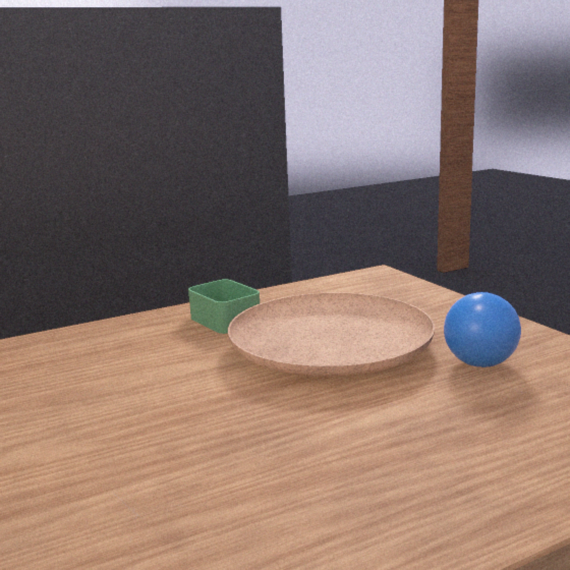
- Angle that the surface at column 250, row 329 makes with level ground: 28°
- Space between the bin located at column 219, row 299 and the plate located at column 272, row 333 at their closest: 0.004 m
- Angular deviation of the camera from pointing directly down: 73°
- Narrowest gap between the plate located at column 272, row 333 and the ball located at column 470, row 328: 0.011 m
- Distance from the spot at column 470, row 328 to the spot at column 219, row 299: 0.315 m
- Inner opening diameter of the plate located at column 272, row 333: 0.196 m
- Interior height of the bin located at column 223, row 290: 0.033 m
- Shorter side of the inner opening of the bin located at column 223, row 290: 0.051 m
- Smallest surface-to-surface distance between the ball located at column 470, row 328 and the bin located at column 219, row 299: 0.208 m
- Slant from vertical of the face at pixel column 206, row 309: 0°
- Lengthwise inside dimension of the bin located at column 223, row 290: 0.070 m
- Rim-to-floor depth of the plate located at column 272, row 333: 0.018 m
